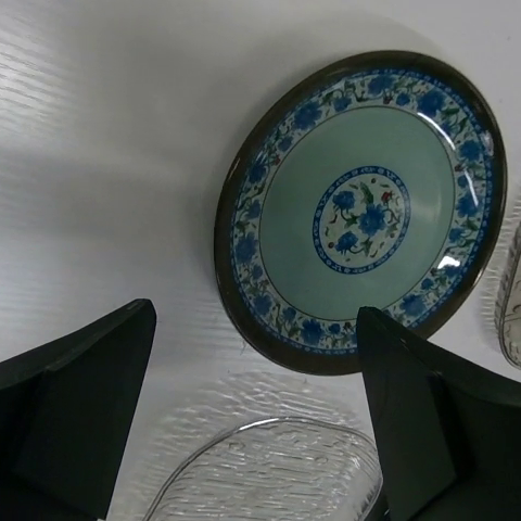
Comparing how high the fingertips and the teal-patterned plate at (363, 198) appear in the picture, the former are lower.
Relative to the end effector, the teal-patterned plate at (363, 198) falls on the right.
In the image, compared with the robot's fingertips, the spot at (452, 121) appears higher.
